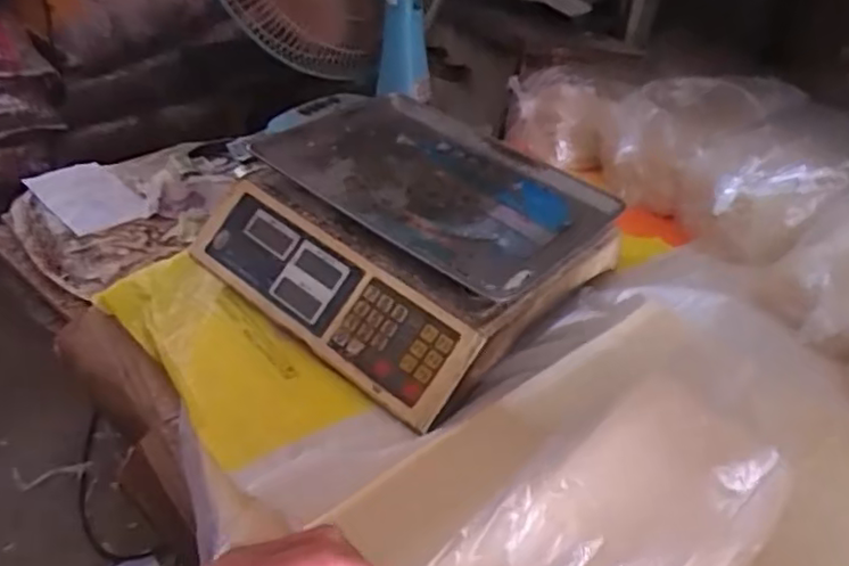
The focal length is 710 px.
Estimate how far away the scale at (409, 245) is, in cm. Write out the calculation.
Edges: (258, 134), (519, 339)
True span ≈ 34.3 cm
Span in pixels = √((519 - 258)² + (339 - 134)²) = 332 px
Depth = focal length × true span / span in pixels = 710 × 34.3 / 332 = 73.4 cm
